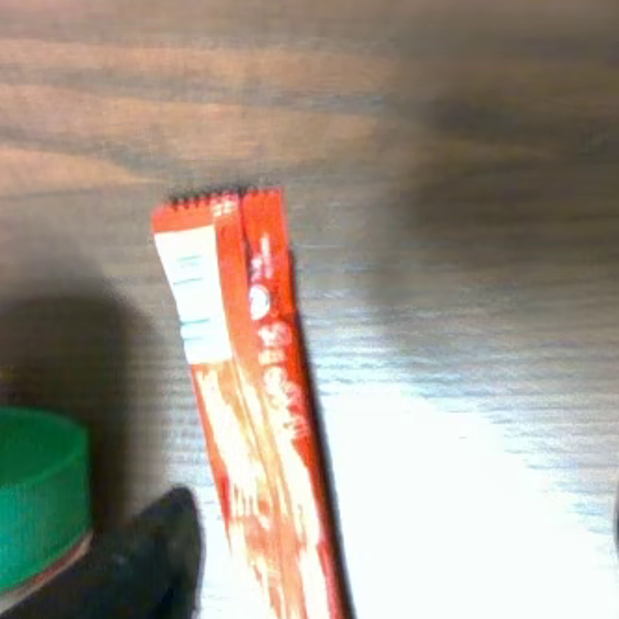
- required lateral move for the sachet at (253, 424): left
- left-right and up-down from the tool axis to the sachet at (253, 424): 3.7 cm left; 2.1 cm down
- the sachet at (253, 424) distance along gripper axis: 5.8 cm
